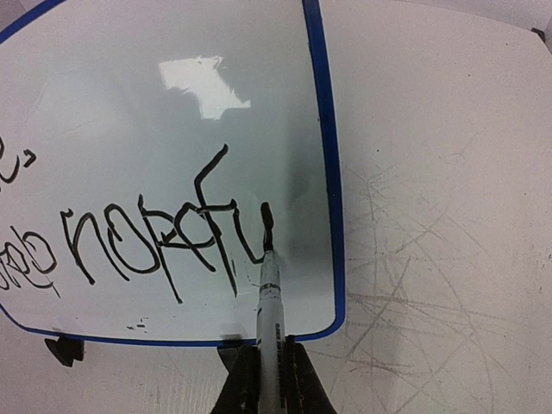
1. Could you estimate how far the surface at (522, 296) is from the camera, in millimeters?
175mm
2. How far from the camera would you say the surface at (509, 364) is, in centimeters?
15.5cm
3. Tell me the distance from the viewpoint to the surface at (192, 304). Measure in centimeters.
15.7cm
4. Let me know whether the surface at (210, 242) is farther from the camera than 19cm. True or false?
false
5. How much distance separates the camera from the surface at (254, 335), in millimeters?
169mm
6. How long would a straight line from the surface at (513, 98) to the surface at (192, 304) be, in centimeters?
40.0cm
